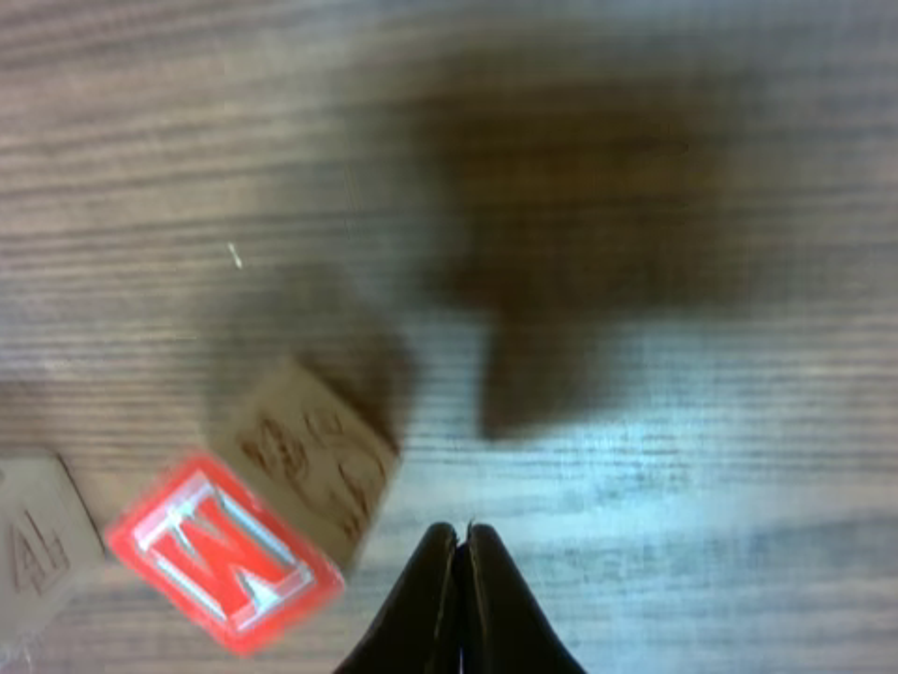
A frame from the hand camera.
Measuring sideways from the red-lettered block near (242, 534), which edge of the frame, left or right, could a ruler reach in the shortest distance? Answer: left
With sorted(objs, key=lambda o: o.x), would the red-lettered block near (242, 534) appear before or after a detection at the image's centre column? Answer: before
